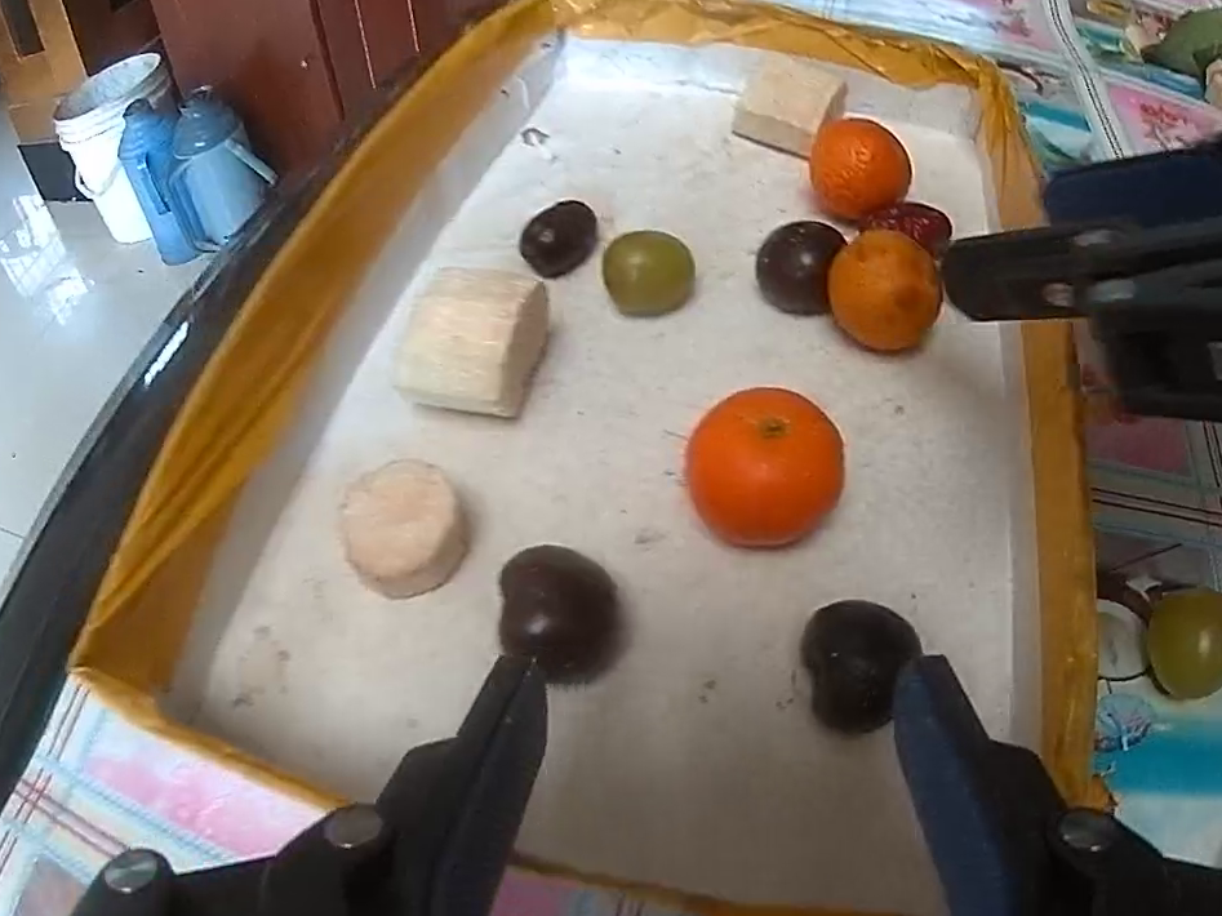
Operator: If the picture were rotated 90 degrees clockwise, would the green fruit at (647,268) appear above or below the dark round fruit at (854,648)? Format: JSON
Robot: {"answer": "above"}
Operator: Which way do you tap the green fruit at (647,268), left or right in this view, to close the gap between it and the dark round fruit at (854,648)? Format: JSON
Robot: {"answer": "right"}
